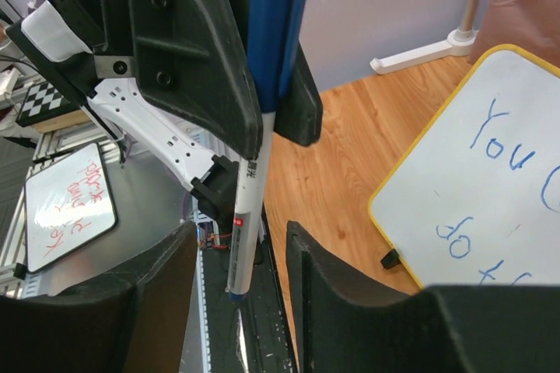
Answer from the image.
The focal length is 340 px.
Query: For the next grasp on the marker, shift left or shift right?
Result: right
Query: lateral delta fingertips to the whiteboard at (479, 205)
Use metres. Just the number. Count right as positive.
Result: +0.259
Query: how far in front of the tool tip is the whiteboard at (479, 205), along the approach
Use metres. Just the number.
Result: 0.144
